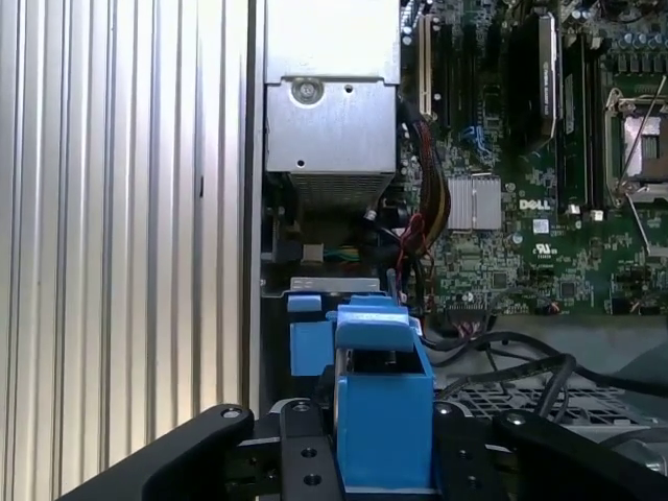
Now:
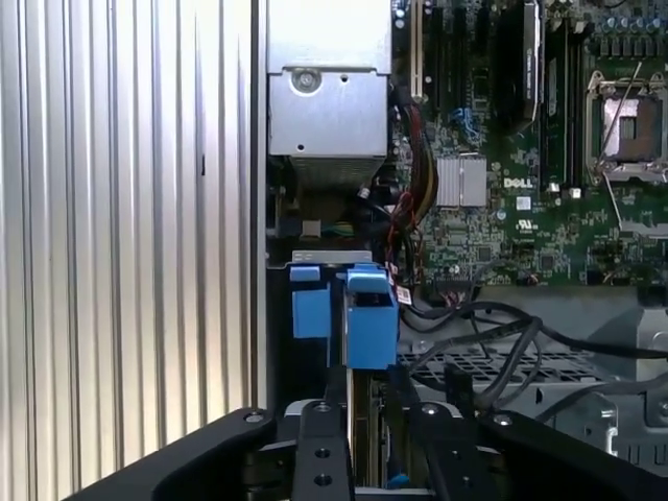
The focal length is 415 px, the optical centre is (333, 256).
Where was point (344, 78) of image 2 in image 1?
[349, 89]
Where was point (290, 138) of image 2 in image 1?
[289, 153]
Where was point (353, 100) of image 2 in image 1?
[358, 112]
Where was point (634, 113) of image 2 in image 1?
[656, 131]
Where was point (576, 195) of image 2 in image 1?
[598, 218]
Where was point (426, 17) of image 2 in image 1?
[434, 33]
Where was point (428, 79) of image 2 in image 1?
[437, 97]
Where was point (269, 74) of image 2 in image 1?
[267, 84]
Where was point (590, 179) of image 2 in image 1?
[611, 200]
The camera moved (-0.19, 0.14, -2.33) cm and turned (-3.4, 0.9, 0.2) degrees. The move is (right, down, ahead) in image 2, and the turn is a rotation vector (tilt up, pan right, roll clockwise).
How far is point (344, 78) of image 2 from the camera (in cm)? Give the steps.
Same point in image 1: (349, 89)
Lens distortion: small
Corrected for the turn = (349, 89) rotated by (3.4, -0.9, -0.2) degrees = (342, 60)
Parallax in y = 60 - 78 = -18 px
Pixels from centre = 60 - 256 = -196 px
Depth = (focal length * move down - pixels from centre * move ahead) / parallax = (415 * 0.14 - (-196) * (-2.33)) / (-18) = (58.1 - 456.68) / (-18) = -398.58 / (-18) = 22.1 cm
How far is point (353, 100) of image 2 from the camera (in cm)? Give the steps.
Same point in image 1: (358, 112)
Lens distortion: small
Corrected for the turn = (358, 112) rotated by (3.4, -0.9, -0.2) degrees = (351, 84)
Parallax in y = 84 - 100 = -16 px
Pixels from centre = 84 - 256 = -172 px
Depth = (focal length * move down - pixels from centre * move ahead) / parallax = (415 * 0.14 - (-172) * (-2.33)) / (-16) = (58.1 - 400.76) / (-16) = -342.66 / (-16) = 21.4 cm
